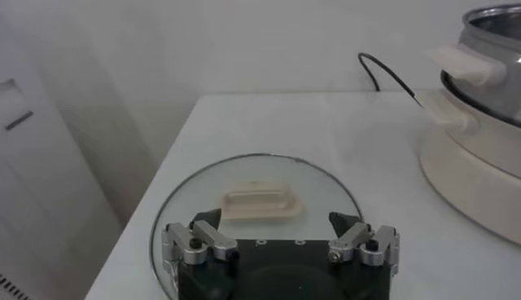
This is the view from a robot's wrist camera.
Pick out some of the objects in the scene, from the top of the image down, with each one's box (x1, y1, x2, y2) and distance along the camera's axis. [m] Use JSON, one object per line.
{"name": "white electric cooker", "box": [416, 4, 521, 244], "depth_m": 0.326}
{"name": "white cabinet", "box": [0, 26, 120, 300], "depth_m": 0.590}
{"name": "glass pot lid", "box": [150, 153, 363, 299], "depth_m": 0.399}

